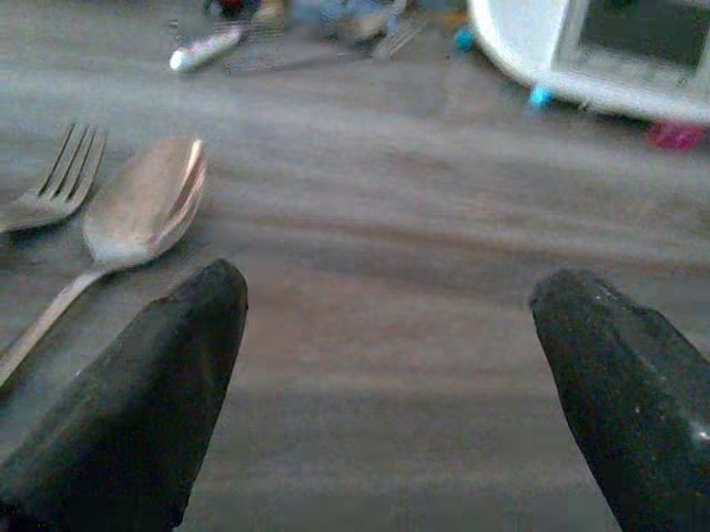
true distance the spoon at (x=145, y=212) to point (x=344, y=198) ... 8.3 cm
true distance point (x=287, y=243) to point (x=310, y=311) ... 3.6 cm
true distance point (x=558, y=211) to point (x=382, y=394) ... 14.4 cm
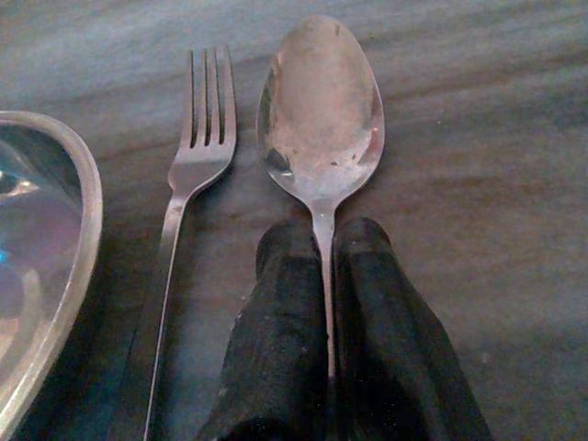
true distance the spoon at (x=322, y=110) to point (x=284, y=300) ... 7.6 cm
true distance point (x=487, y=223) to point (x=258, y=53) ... 10.6 cm
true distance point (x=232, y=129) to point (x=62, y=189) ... 6.2 cm
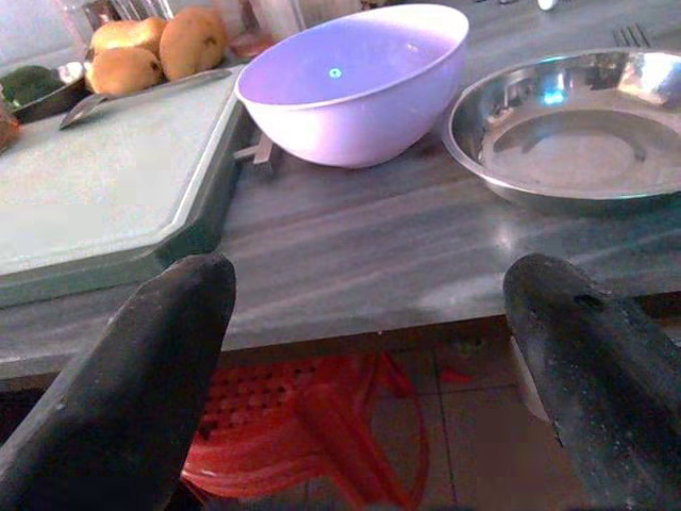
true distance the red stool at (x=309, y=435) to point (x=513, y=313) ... 41.0 cm
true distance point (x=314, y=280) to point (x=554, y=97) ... 18.0 cm
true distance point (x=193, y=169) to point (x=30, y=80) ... 39.8 cm
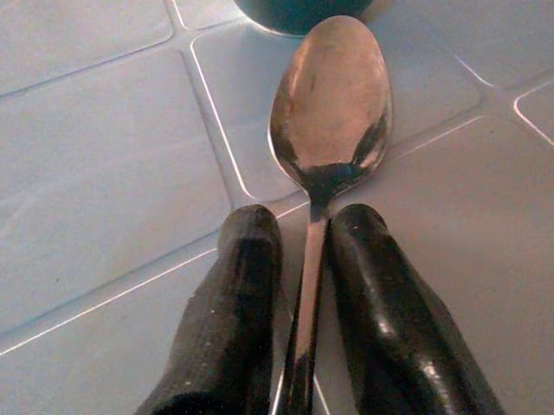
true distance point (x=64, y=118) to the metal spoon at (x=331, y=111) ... 10.4 cm
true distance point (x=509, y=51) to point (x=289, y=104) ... 9.8 cm
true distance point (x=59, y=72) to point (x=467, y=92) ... 16.7 cm
